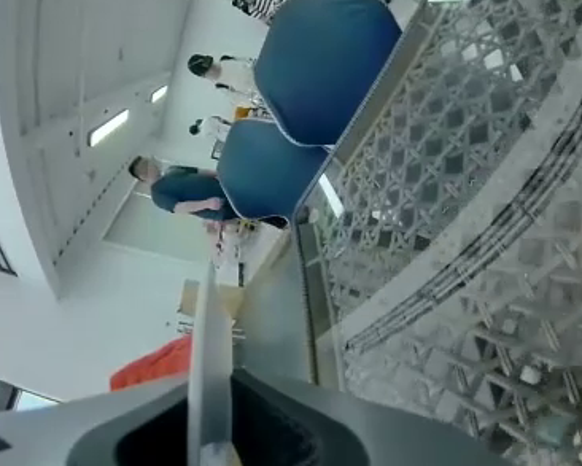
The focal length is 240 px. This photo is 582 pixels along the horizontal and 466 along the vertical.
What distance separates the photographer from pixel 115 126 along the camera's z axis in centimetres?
272.5

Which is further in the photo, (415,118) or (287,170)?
(287,170)

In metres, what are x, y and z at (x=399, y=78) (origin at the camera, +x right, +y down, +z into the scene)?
(0.186, -0.249, 0.364)

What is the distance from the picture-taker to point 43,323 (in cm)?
186.9

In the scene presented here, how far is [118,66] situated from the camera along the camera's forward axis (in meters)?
2.753

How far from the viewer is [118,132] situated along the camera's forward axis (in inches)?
144.11

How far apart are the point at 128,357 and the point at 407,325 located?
10.593ft

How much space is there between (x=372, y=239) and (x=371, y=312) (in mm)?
102

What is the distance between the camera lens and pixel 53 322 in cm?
196.5

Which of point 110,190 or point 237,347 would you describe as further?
point 110,190

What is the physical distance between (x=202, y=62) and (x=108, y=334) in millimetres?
3244

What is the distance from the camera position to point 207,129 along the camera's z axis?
4.320 metres

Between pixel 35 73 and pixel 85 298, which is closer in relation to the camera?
pixel 35 73

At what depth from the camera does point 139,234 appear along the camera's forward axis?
12.358 ft

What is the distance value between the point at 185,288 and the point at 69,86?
10.311ft

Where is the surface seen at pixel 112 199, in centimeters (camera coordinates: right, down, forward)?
(-345.0, -74.6, 388.7)

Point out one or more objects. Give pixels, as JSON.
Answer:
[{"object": "plate", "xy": [210, 366]}, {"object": "watermelon", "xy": [150, 366]}, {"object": "mesh table", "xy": [520, 175]}]

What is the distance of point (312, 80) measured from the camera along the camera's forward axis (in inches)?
25.29
